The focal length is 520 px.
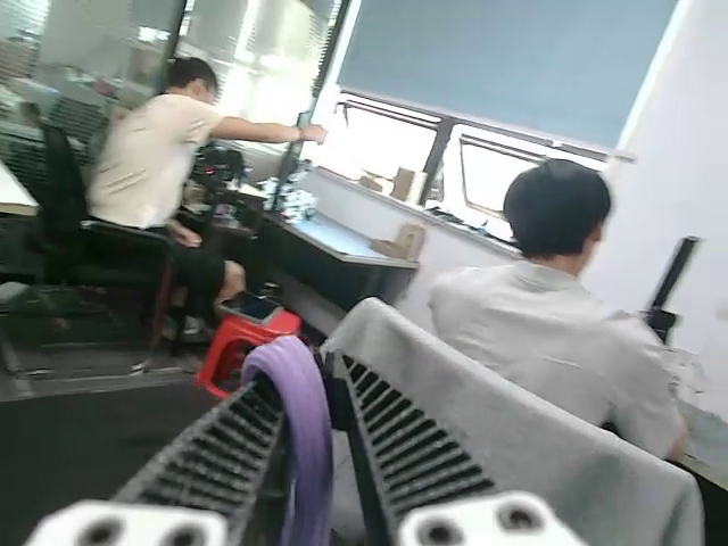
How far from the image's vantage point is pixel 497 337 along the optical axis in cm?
87.6

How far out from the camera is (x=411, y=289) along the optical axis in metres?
2.923

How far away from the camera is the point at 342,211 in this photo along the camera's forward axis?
3.312 meters

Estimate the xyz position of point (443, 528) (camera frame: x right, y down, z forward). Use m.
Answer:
(0.013, 0.038, 0.074)

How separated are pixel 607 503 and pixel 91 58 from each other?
296.1cm

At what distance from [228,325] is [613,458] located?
4.984 ft

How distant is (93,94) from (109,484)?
2646mm

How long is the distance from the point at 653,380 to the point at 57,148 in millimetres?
1869

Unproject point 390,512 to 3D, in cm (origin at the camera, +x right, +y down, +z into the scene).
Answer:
(0.6, 3.9, 8.3)

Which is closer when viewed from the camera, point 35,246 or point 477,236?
point 35,246

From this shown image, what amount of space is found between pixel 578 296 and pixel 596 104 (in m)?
1.646

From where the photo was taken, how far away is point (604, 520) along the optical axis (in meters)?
0.557

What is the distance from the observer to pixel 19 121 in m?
2.481

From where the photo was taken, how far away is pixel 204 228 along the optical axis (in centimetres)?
228.9

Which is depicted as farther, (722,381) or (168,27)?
(168,27)

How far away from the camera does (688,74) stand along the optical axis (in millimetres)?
1927

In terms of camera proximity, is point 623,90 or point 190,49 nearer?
point 623,90

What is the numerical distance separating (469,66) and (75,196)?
6.413 feet

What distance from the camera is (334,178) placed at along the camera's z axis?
3.377 metres

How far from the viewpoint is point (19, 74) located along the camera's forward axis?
2.462 meters

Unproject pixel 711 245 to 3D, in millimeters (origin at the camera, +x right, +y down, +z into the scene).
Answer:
(1267, -80, 1836)
